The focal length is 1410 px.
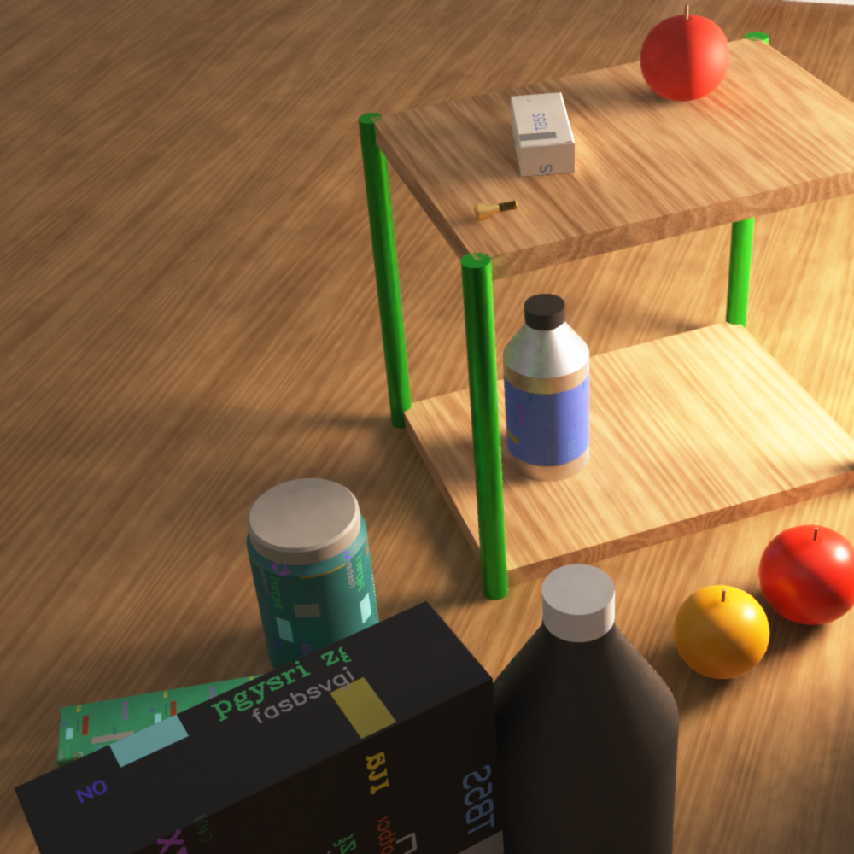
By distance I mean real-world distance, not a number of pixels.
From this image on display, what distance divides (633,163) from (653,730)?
46.0 centimetres

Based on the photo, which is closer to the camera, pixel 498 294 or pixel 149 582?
pixel 149 582

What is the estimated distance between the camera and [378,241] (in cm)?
108.1

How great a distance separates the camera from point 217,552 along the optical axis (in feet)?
3.55

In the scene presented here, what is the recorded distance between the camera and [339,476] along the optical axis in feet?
3.76

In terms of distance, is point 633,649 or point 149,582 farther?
point 149,582

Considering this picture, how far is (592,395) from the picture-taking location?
1180mm

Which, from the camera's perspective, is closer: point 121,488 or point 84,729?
point 84,729

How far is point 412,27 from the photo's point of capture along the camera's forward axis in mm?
1896

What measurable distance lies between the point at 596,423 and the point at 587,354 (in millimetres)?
111

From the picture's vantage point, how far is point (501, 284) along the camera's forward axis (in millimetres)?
1361

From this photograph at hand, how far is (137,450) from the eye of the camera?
1.19 m

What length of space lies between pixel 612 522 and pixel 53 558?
1.416 ft

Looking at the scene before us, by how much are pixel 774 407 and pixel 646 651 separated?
280 mm

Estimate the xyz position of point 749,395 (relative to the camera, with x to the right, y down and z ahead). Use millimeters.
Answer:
(267, -26, 1164)

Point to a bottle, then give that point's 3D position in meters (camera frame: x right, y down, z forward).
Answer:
[546,394], at (0.089, -0.024, 1.044)

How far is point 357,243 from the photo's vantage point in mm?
1445

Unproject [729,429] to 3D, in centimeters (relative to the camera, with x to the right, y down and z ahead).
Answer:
(24.3, 0.2, 113.0)
